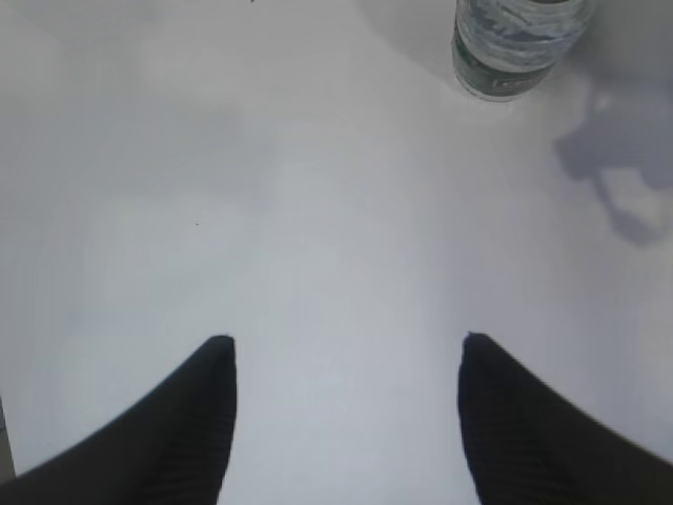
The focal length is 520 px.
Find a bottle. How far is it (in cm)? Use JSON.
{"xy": [508, 41], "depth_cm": 22.8}
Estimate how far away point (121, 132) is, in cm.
38.9
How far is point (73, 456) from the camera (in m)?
0.072
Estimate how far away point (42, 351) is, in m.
0.412
